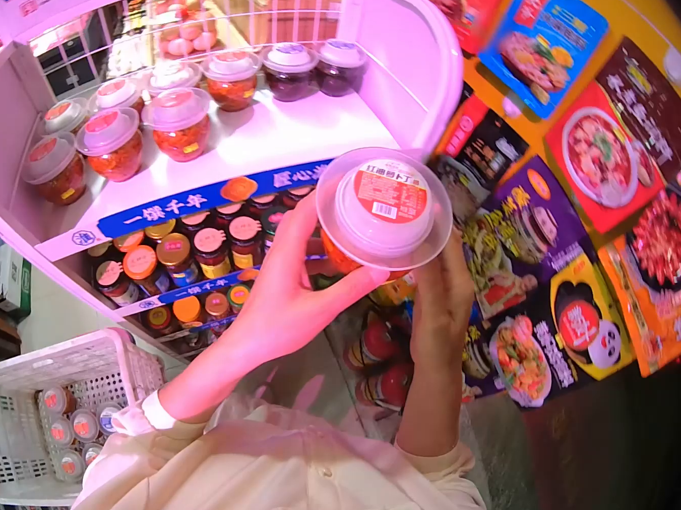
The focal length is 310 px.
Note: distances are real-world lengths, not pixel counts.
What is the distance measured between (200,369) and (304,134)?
0.408m

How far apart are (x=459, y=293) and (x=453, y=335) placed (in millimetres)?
33

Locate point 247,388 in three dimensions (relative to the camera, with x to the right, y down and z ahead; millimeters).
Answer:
(-377, 560, 1179)

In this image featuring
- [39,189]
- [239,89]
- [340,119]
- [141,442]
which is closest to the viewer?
[141,442]

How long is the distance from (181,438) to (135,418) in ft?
0.162

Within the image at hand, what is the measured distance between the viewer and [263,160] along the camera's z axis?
449 millimetres

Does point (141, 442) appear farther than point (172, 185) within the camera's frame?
No

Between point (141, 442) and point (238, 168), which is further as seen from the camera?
point (238, 168)

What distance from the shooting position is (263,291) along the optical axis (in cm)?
21.0

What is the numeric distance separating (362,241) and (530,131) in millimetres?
433

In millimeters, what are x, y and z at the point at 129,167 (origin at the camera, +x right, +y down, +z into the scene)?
(-294, -136, 363)

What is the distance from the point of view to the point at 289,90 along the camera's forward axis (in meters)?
0.503

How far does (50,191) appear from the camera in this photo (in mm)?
292

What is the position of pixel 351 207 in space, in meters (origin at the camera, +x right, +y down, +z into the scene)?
(0.008, -0.032, 0.216)

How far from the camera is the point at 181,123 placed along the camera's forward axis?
1.171 ft

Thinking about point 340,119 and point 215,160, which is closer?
point 215,160

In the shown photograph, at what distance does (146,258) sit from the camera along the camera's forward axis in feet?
1.546

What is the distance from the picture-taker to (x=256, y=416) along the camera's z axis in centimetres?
39.4

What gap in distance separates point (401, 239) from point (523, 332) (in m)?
0.411

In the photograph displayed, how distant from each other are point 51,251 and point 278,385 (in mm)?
1115

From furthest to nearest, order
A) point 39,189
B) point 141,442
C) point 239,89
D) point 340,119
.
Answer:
point 340,119, point 239,89, point 39,189, point 141,442

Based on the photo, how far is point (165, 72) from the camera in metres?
0.553

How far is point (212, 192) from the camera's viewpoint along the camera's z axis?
374 millimetres
